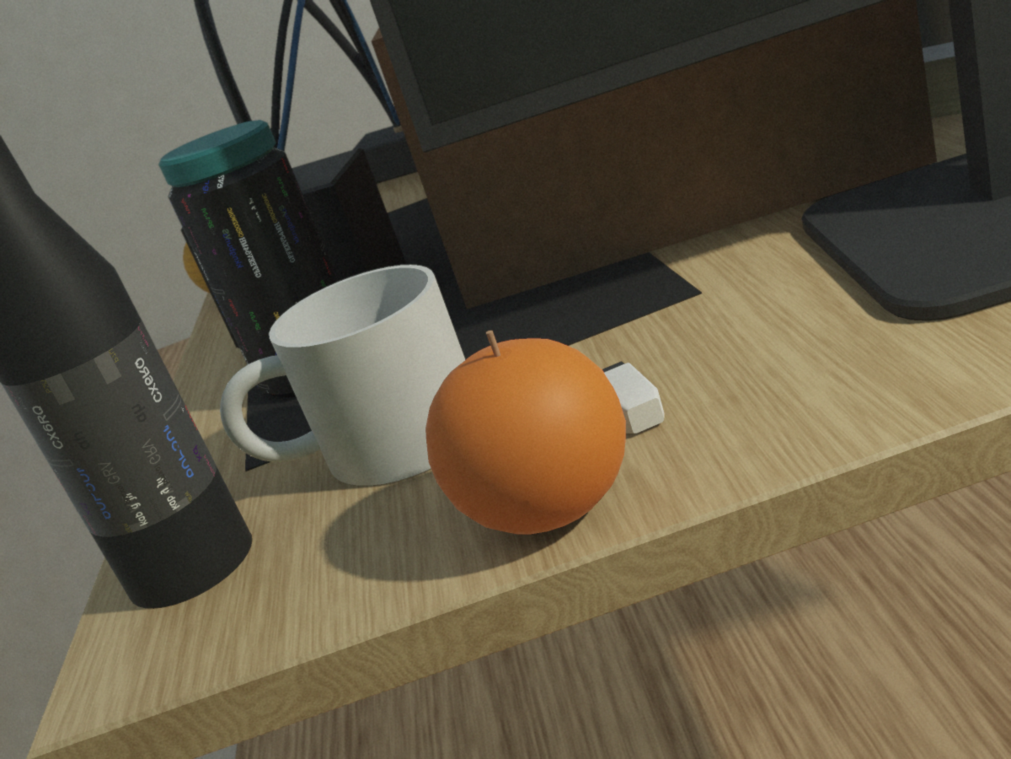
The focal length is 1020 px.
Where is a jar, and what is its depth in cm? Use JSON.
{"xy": [248, 232], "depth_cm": 55.6}
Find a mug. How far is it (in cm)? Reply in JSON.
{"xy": [356, 374], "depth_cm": 45.5}
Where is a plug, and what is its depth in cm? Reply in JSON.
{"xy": [635, 397], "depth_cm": 44.7}
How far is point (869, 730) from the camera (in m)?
1.090
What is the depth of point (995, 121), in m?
0.507
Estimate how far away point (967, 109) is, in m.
0.522
